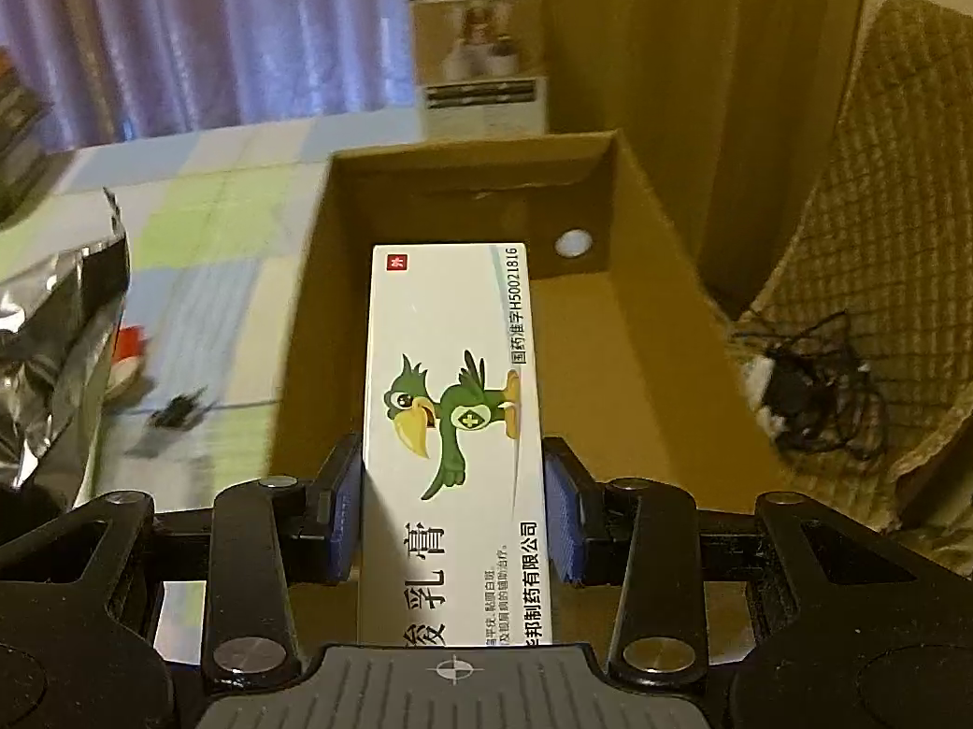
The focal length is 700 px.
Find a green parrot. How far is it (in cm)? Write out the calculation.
Pixel: (467, 405)
Edge pixels: (397, 435), (518, 385)
Size in the image = √((518 - 397)² + (435 - 385)²) = 131 px
Real size ≈ 2.6 cm
Distance from the camera = focal length · real size / size in the image = 700 · 2.6 / 131 = 13.9 cm
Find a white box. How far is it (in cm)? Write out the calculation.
Pixel: (452, 485)
Edge pixels: (363, 446), (539, 444)
Size in the image = √((539 - 363)² + (446 - 444)²) = 176 px
Real size ≈ 3.4 cm
Distance from the camera = focal length · real size / size in the image = 700 · 3.4 / 176 = 13.5 cm
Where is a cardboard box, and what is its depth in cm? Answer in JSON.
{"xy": [639, 388], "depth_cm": 47.3}
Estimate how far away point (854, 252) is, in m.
0.791
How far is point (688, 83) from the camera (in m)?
0.854
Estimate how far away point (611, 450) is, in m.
0.434
